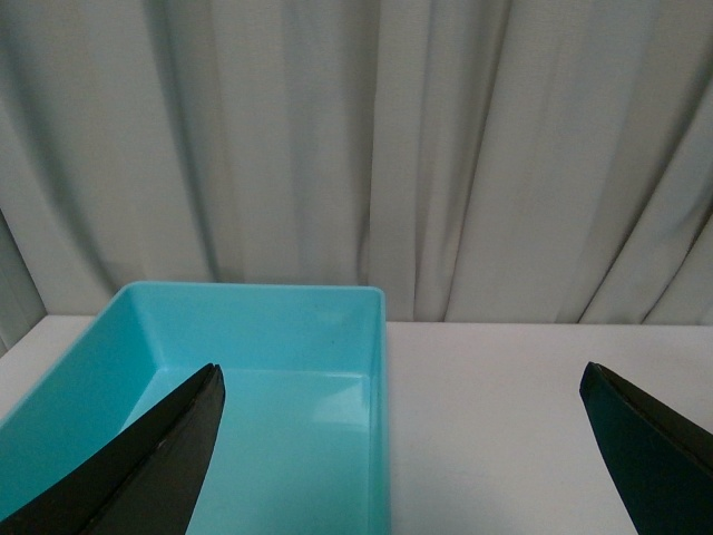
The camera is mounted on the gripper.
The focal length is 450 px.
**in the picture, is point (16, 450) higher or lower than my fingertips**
In the picture, point (16, 450) appears lower than the fingertips.

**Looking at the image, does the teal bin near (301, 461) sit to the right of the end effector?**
nope

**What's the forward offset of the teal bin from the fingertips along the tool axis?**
Roughly 6.5in.

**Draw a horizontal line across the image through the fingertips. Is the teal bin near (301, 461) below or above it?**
The teal bin near (301, 461) appears below the fingertips in the image.

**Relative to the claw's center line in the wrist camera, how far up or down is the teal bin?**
9.9in down in the tool frame.

